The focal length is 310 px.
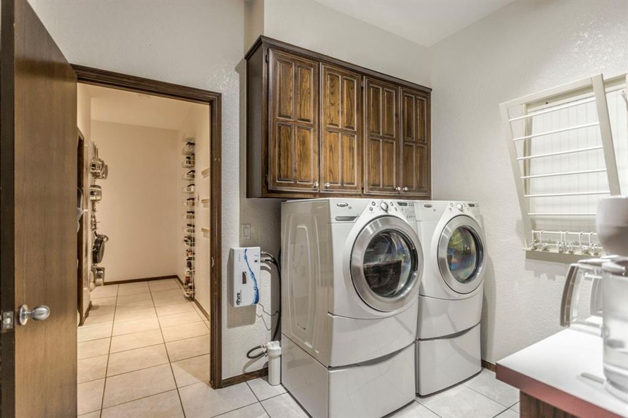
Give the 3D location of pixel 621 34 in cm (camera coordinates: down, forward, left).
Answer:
(-109, 195, -192)

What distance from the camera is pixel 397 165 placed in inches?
109

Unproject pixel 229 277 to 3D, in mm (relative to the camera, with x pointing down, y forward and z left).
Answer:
(506, 2314, 629)

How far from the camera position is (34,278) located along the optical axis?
126 centimetres

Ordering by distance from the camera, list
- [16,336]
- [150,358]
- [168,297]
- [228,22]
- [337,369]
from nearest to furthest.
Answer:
[16,336], [337,369], [228,22], [150,358], [168,297]

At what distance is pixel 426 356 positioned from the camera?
220cm

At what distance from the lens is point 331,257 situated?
181 cm

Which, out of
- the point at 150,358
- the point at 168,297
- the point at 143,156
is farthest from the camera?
the point at 143,156

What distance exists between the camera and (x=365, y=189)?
2561 mm

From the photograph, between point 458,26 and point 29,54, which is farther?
point 458,26

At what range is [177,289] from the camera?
5234 millimetres

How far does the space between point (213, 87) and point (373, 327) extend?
2.01 metres

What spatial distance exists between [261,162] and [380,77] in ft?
4.37

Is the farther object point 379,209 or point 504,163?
point 504,163

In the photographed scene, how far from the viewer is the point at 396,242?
2.03 m

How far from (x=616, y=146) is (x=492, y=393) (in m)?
1.85

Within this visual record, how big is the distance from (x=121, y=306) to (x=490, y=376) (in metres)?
4.41

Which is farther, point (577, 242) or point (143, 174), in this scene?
point (143, 174)

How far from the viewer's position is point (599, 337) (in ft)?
2.99

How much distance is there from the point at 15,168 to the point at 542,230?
118 inches

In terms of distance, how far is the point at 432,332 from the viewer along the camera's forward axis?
2225 millimetres

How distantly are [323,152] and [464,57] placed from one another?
1692mm

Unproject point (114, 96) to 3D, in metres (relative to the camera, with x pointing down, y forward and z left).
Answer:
(-1.50, 4.14, 2.65)
